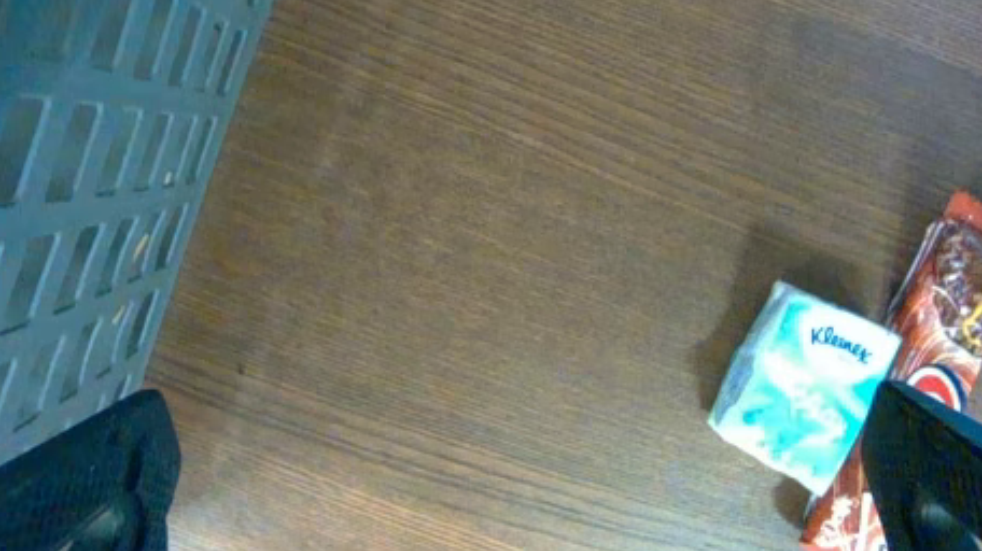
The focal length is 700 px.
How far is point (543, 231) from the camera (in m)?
0.327
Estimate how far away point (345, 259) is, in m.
0.328
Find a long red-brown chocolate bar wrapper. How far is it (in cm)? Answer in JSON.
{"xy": [980, 250], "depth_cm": 29.8}
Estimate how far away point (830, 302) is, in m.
0.297
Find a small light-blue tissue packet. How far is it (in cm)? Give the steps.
Pixel: (812, 358)
Opposite edges: (763, 461), (839, 308)
Span in the image = √((839 − 763)² + (461 − 308)²) = 171 px
Real span ≈ 7.3 cm
Distance = focal length × real span / span in the image = 700 × 7.3 / 171 = 29.9 cm
